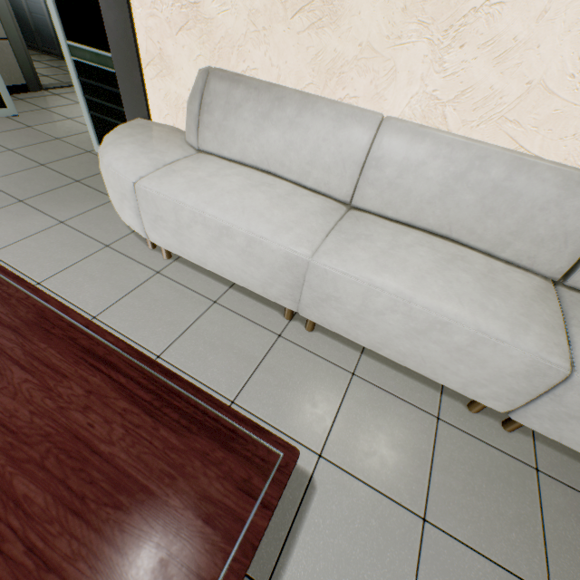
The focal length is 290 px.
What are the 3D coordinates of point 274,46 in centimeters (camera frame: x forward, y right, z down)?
(179, -10, -150)

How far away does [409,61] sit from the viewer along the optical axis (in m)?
1.54

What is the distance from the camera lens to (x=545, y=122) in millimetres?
1439

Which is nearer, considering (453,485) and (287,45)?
(453,485)

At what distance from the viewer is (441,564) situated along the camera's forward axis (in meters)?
1.16

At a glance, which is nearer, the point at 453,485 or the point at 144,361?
the point at 144,361

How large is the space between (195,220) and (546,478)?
2283 mm

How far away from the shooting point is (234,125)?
1925 mm

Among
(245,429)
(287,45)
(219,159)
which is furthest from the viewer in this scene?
(219,159)

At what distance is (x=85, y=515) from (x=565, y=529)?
75.3 inches

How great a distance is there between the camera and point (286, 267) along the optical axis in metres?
1.58

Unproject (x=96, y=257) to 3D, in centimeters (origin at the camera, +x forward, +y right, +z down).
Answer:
(210, -140, -23)

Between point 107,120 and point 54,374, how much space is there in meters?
3.00

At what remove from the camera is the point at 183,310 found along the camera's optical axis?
1.87 metres

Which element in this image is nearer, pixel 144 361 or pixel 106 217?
pixel 144 361

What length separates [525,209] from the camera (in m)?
1.48

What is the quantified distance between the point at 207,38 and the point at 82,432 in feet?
7.80

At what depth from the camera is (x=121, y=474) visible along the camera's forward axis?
0.79m

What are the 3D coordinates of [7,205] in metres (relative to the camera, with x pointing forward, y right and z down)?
(2.38, -2.32, -0.70)

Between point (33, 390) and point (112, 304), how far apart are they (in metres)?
1.00

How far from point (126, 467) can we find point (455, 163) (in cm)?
191

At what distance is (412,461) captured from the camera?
4.65 ft

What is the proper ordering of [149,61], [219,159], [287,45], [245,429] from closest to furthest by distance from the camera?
[245,429] → [287,45] → [219,159] → [149,61]
